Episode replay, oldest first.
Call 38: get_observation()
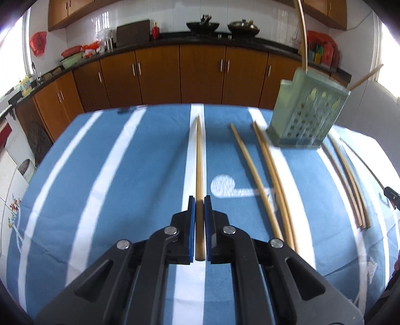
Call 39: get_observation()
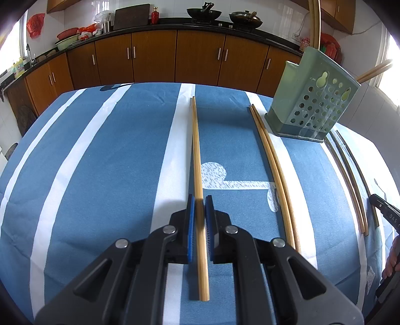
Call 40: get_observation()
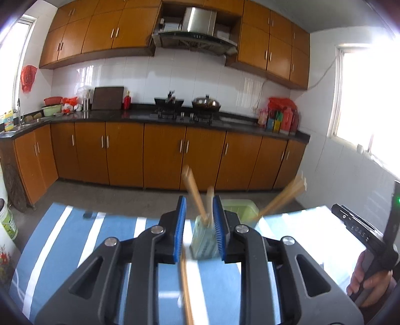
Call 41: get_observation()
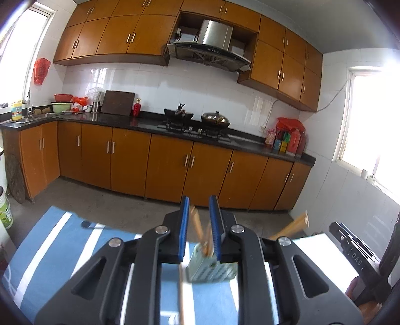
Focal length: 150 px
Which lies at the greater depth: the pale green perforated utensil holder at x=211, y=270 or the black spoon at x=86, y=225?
black spoon
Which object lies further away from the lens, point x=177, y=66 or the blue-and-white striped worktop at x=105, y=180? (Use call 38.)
point x=177, y=66
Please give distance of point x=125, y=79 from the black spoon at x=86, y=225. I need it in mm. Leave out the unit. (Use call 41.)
1845
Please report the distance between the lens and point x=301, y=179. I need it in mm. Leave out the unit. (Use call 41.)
1668
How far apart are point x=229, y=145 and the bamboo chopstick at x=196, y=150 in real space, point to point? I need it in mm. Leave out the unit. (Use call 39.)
45
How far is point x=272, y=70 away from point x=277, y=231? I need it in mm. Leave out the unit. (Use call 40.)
1747
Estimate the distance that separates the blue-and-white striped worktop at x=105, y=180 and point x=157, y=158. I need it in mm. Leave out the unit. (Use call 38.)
88
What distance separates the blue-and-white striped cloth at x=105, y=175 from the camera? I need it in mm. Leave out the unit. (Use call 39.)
138
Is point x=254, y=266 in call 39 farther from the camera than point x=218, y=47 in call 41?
No.
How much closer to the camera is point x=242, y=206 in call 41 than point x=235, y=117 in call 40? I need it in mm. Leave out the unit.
263
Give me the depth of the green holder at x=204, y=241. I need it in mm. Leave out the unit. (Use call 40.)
282
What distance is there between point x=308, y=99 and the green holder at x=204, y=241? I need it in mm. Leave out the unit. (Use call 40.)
2236
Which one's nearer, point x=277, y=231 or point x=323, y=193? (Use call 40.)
point x=277, y=231
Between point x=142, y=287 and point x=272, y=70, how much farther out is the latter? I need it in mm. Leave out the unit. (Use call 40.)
1380
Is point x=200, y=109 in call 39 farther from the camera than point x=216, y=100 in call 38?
No.
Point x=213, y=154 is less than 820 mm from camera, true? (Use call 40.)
No.
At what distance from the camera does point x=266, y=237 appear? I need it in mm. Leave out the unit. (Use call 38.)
146
